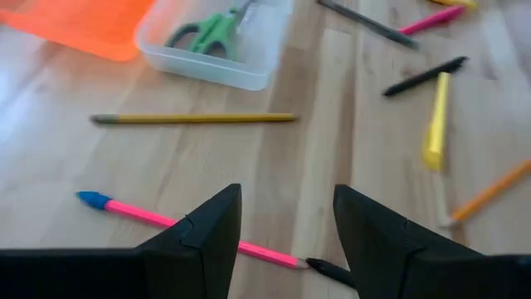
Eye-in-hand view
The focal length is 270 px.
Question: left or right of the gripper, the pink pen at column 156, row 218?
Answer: Left.

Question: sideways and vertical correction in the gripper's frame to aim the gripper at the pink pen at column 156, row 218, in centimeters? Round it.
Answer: Left 9 cm; down 6 cm.

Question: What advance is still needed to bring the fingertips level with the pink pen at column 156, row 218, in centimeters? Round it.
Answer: 7 cm.

